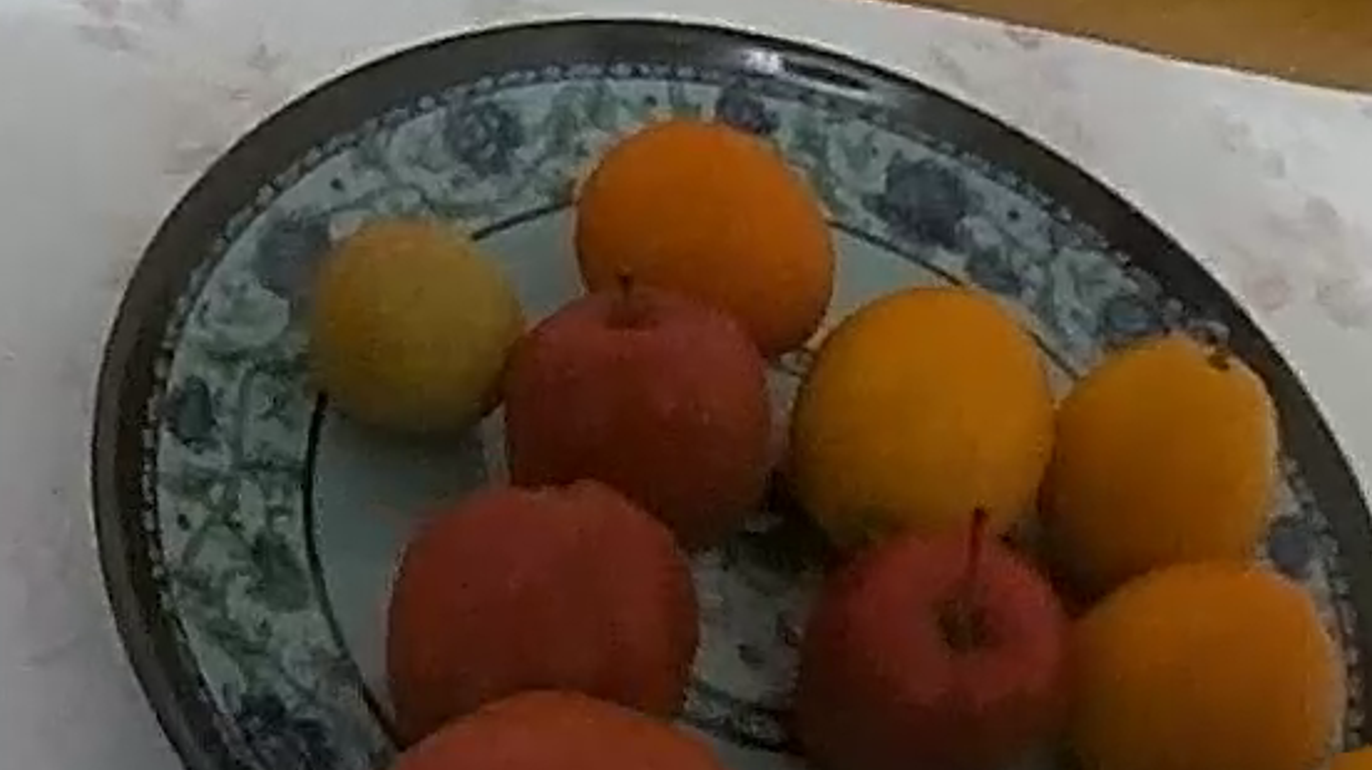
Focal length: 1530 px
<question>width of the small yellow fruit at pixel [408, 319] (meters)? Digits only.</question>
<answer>0.024</answer>
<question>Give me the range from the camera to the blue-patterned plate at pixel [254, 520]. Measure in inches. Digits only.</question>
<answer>6.9</answer>
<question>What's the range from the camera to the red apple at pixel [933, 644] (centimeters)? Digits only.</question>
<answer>15.6</answer>
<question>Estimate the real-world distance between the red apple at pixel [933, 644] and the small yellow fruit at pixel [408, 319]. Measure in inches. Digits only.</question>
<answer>2.7</answer>
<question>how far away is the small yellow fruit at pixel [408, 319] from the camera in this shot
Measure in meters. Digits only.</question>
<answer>0.177</answer>
